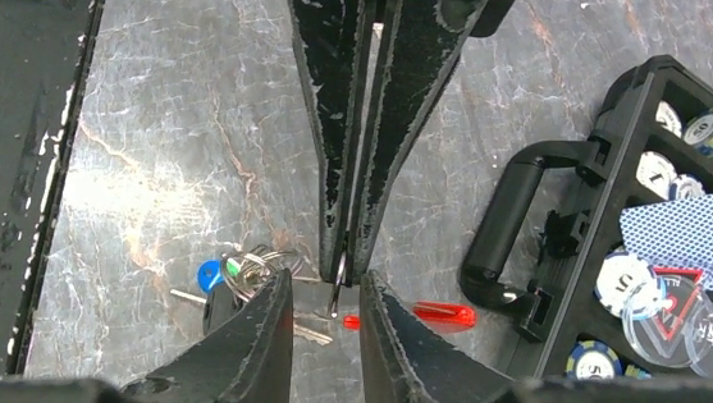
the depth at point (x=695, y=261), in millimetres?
375 mm

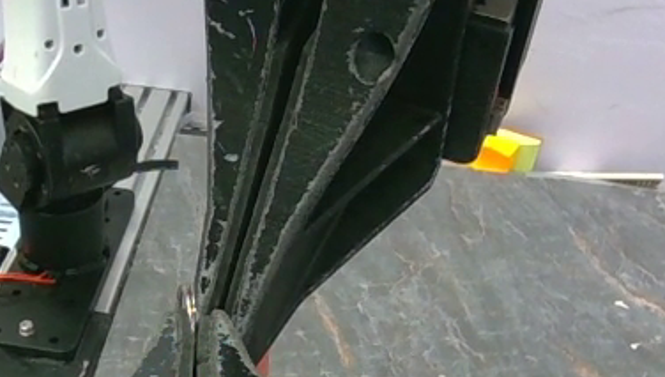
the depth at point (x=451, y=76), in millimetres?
171 mm

